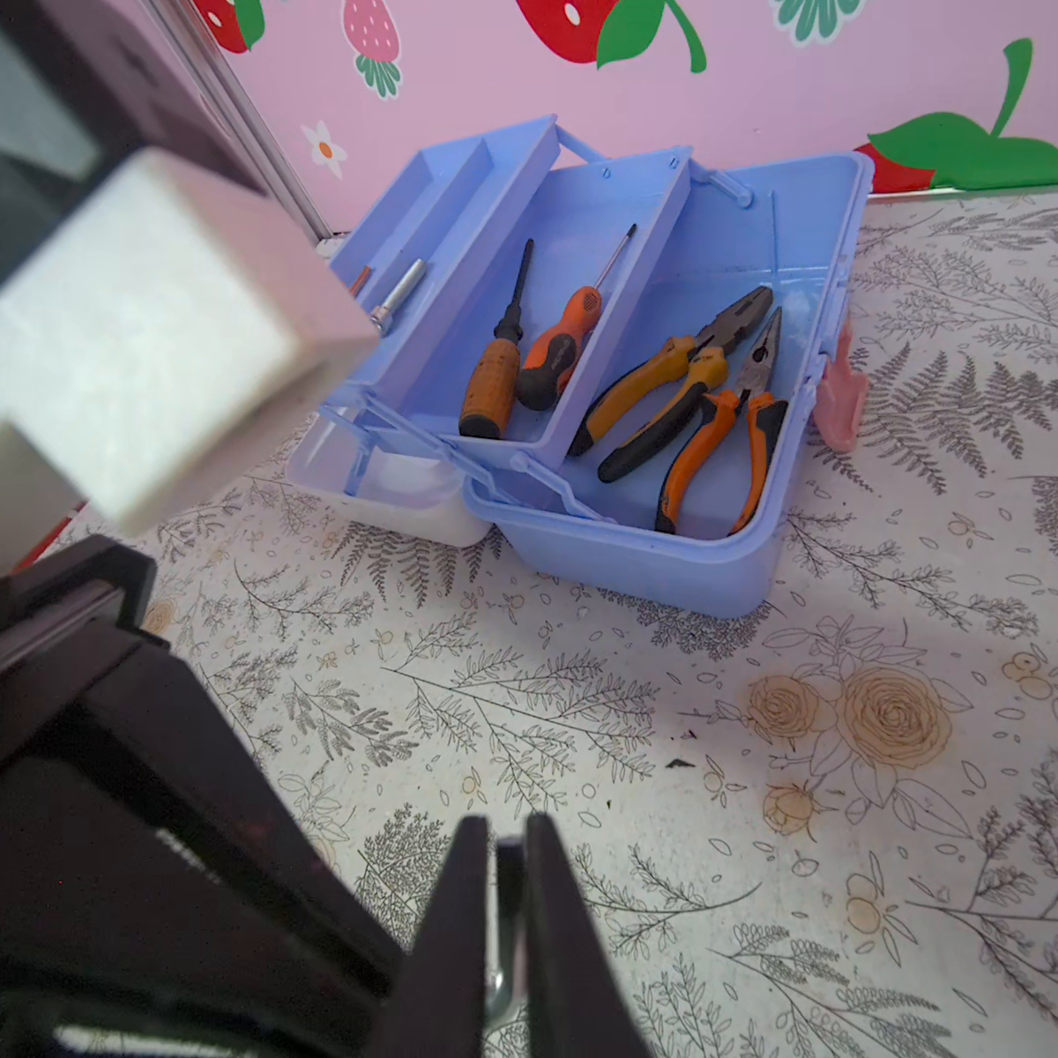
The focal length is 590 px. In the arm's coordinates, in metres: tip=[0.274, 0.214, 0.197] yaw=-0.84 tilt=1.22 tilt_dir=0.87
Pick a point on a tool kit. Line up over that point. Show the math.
Tool kit: at (629, 549)
Spot straight below the gripper: (675, 980)
Gap right in the image ≈ 0.019 m (measured parallel to the ground, though from here the point appears left of the landing spot)
Gap up in the image ≈ 0.141 m
Image right, in the arm's axes = (cos(yaw), sin(yaw)) = (cos(-0.84), sin(-0.84)) = (0.667, -0.745)
Image up, in the arm's axes = (-sin(yaw), cos(yaw)) = (0.745, 0.667)
Move = gap right · image right + gap up · image up = 0.019 · (0.667, -0.745) + 0.141 · (0.745, 0.667) = (0.118, 0.080) m
Target = tip + move = (0.274, 0.214) + (0.118, 0.080) = (0.392, 0.294) m
Length of the move = √(0.118² + 0.080²) = 0.143 m
Lined up already (within 0.02 m)? 0.143 ≥ 0.02, so no
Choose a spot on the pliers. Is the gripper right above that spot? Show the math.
Pliers: at (675, 393)
Spot straight below the gripper: (675, 980)
Gap right in the image ≈ 0.061 m
Gap up in the image ≈ 0.284 m
Image right, in the arm's axes = (cos(yaw), sin(yaw)) = (cos(-0.84), sin(-0.84)) = (0.667, -0.745)
Image up, in the arm's axes = (-sin(yaw), cos(yaw)) = (0.745, 0.667)
Move = gap right · image right + gap up · image up = 0.061 · (0.667, -0.745) + 0.284 · (0.745, 0.667) = (0.252, 0.144) m
Target = tip + move = (0.274, 0.214) + (0.252, 0.144) = (0.526, 0.358) m
Length of the move = √(0.252² + 0.144²) = 0.290 m
Lined up (within 0.02 m)? 0.290 ≥ 0.02, so no
